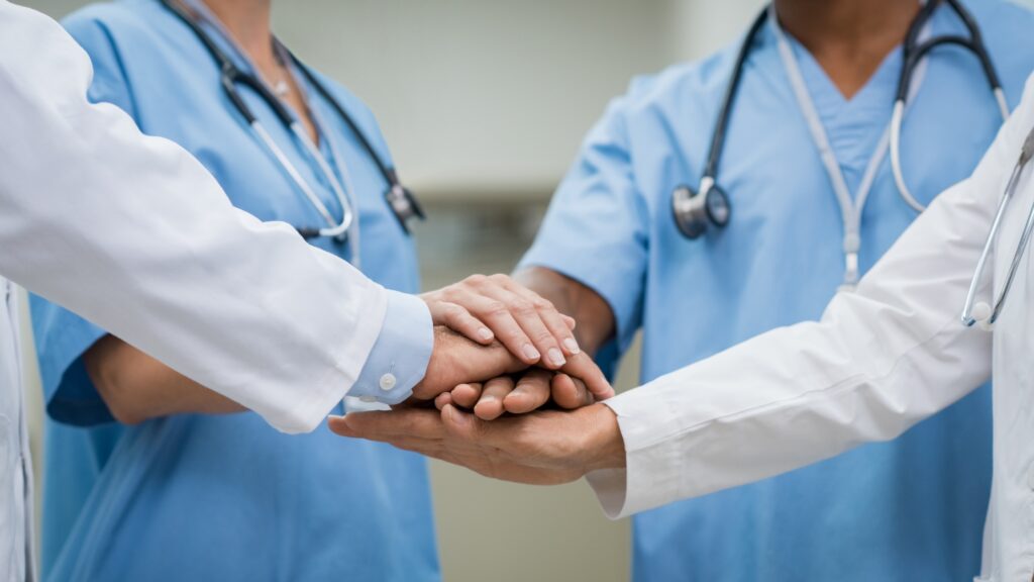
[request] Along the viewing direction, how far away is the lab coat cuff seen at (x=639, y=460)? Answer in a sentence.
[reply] The lab coat cuff seen at (x=639, y=460) appears at a camera distance of 1.05 metres.
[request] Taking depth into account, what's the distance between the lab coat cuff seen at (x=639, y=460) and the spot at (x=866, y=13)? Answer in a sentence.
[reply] From the lab coat cuff seen at (x=639, y=460) to the spot at (x=866, y=13) it is 0.43 metres.
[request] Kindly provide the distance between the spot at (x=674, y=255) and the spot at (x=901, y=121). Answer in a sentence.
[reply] Going straight from the spot at (x=674, y=255) to the spot at (x=901, y=121) covers 0.20 metres.
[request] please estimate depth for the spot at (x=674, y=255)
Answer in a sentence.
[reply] In this image, the depth of the spot at (x=674, y=255) is roughly 1.25 metres.
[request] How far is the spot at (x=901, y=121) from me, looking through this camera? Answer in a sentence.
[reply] The spot at (x=901, y=121) lies at roughly 1.19 metres from the camera.
